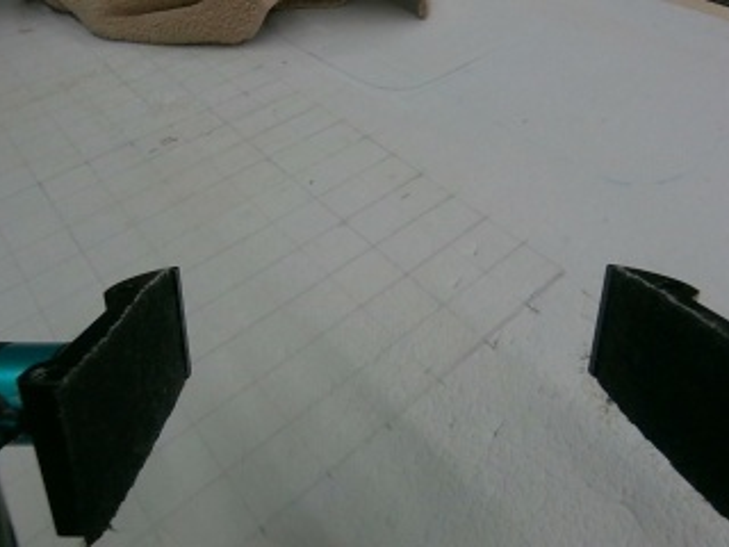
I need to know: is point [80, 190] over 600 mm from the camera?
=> No.
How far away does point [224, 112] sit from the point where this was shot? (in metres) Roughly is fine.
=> 0.27 m.
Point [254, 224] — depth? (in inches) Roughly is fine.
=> 8 in.
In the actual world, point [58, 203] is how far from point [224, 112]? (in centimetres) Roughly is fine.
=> 10 cm.
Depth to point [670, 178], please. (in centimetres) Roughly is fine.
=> 24 cm.
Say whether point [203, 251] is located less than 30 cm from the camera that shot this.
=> Yes.
